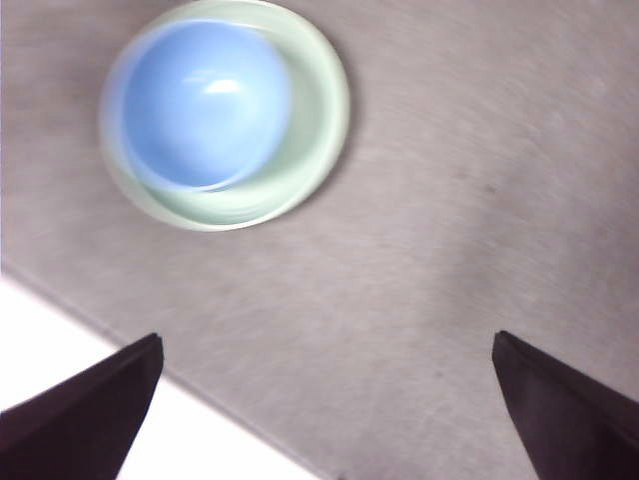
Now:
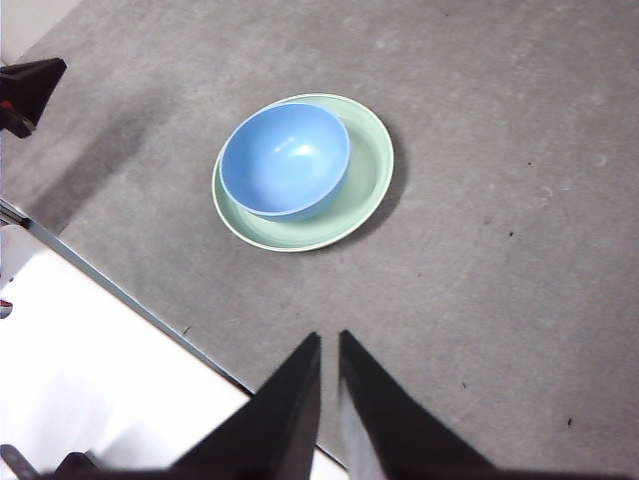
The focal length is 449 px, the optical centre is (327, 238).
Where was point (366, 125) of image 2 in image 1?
[307, 45]
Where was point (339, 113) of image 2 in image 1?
[267, 26]
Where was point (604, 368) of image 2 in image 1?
[590, 345]
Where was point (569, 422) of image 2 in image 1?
hidden
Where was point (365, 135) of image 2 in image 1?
[307, 59]
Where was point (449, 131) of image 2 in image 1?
[414, 49]
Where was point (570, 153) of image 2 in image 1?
[562, 77]
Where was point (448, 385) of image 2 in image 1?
[421, 374]
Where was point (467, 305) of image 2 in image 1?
[440, 280]
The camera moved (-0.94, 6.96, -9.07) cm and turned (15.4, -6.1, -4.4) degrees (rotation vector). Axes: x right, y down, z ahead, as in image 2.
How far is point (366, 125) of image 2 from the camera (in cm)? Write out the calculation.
Match in image 1: (307, 45)
Lens distortion: small
With the camera's turn undone = (307, 45) rotated by (-15.4, 6.1, 4.4) degrees = (364, 177)
Shift in y = 177 - 125 = 52 px
Pixels from centre = 177 - 238 = -61 px
Depth = (focal length * move down - pixels from centre * move ahead) / shift = (449 * 6.96 - (-61) * (-9.07)) / 52 = (3125.04 - 553.27) / 52 = 2571.77 / 52 = 49.5 cm
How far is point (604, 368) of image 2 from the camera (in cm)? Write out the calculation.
Match in image 1: (590, 345)
Lens distortion: small
With the camera's turn undone = (590, 345) rotated by (-15.4, 6.1, 4.4) degrees = (681, 527)
Shift in y = 527 - 368 = 159 px
Pixels from centre = 527 - 238 = 289 px
Depth = (focal length * move down - pixels from centre * move ahead) / shift = (449 * 6.96 - 289 * (-9.07)) / 159 = (3125.04 - (-2621.23)) / 159 = 5746.27 / 159 = 36.1 cm
